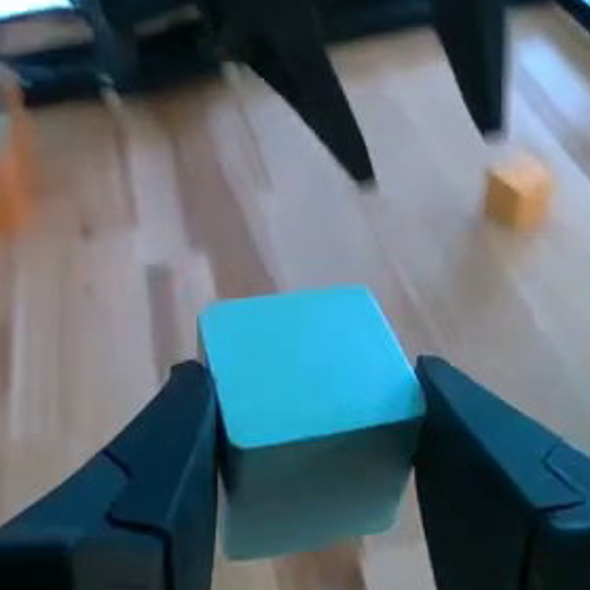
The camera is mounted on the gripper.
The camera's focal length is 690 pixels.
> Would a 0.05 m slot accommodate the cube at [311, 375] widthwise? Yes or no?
Yes.
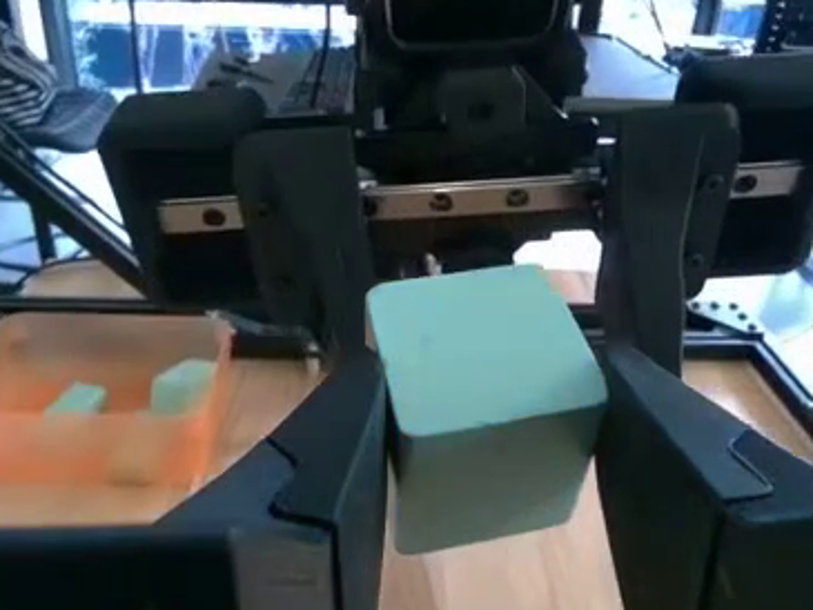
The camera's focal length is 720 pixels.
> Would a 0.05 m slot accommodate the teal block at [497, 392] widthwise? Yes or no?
Yes.
